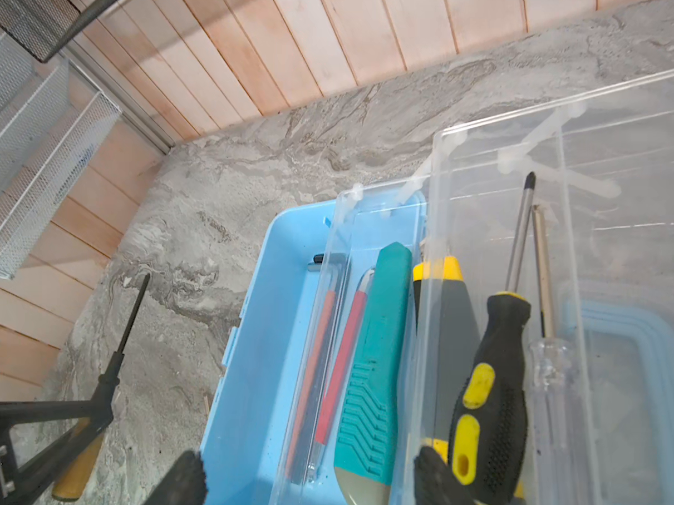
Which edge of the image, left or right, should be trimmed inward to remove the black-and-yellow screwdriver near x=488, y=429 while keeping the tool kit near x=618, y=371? Left
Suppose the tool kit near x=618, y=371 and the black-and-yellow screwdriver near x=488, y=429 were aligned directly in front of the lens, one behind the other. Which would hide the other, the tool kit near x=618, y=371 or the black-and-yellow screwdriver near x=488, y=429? The black-and-yellow screwdriver
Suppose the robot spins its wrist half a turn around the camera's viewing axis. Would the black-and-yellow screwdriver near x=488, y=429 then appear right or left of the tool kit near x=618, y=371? Right
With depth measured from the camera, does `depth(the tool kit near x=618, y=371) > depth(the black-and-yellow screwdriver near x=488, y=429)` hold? Yes
